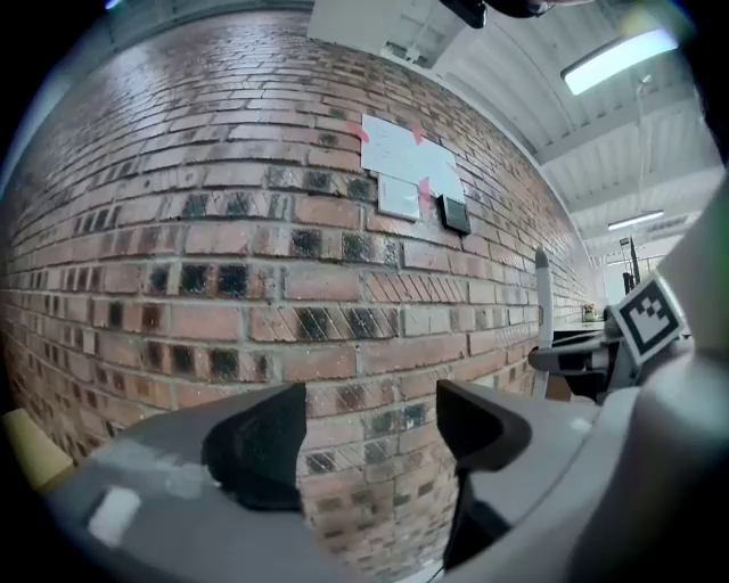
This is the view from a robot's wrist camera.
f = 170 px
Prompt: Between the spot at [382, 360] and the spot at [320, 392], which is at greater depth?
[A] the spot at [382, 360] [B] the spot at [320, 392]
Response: A

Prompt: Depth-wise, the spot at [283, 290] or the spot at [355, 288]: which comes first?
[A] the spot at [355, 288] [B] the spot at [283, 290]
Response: B

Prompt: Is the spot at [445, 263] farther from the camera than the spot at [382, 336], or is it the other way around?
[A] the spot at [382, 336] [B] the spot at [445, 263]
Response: B

